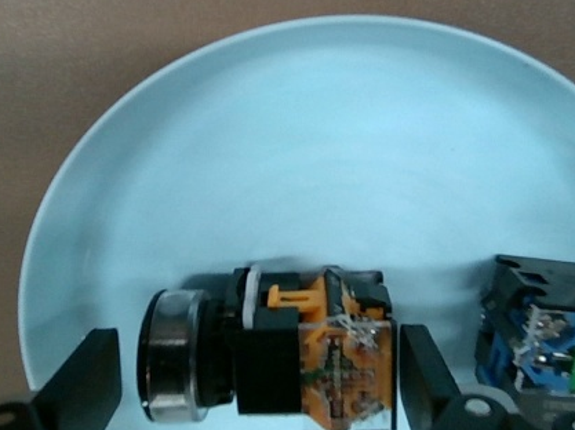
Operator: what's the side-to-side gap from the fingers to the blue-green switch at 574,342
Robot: Right by 8 cm
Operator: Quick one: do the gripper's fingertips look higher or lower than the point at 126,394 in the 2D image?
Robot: Higher
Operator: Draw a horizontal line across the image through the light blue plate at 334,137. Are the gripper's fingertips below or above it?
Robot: Below
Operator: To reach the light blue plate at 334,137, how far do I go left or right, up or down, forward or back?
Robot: Right by 2 cm / up by 6 cm / back by 1 cm
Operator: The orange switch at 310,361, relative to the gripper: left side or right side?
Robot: Right
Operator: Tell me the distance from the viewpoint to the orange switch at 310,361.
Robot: 13 cm
